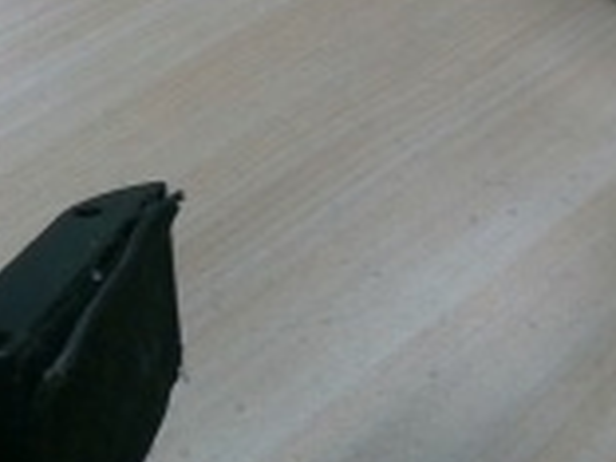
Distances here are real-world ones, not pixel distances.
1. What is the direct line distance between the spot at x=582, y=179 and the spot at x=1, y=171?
11.3 centimeters or so.
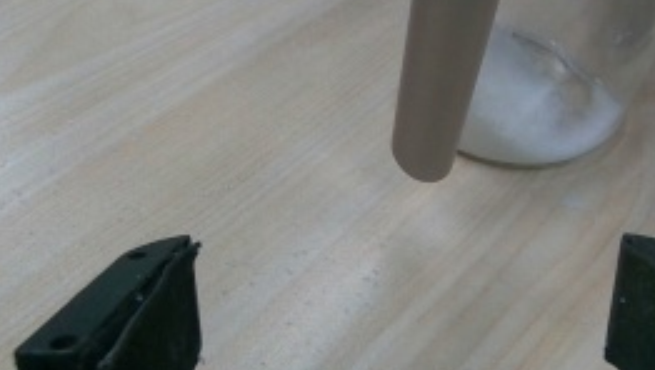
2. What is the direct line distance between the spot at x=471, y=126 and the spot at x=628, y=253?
8.9 centimeters or so.
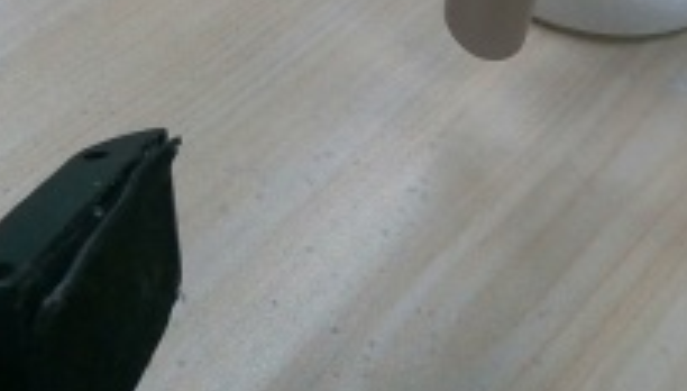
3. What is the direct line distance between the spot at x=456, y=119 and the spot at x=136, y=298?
9.5 centimeters or so.
